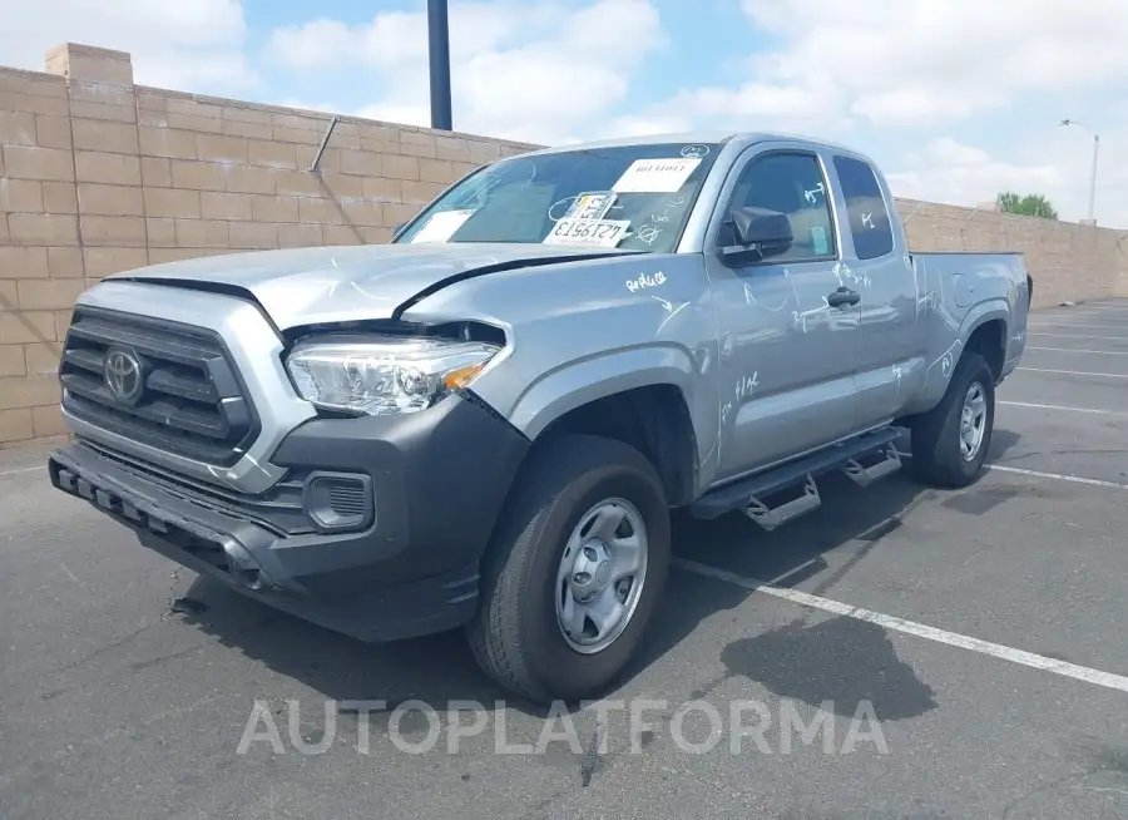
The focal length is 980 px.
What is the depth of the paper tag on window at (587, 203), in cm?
433.6
